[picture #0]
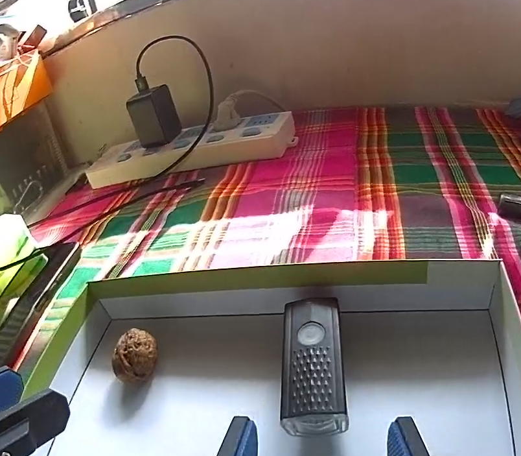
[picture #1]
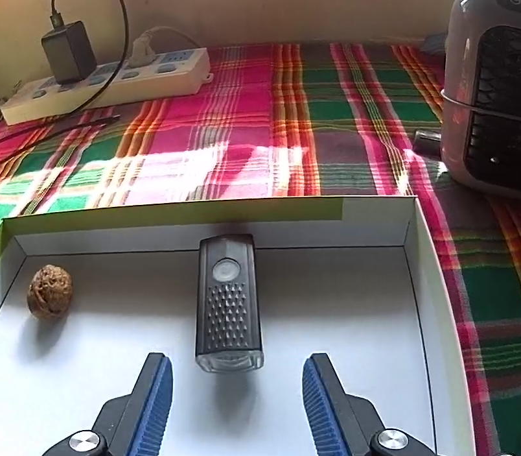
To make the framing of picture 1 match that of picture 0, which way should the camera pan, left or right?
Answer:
left
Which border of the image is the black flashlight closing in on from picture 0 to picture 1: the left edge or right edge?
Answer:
left edge
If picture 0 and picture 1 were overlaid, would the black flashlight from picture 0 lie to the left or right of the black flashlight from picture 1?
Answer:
right
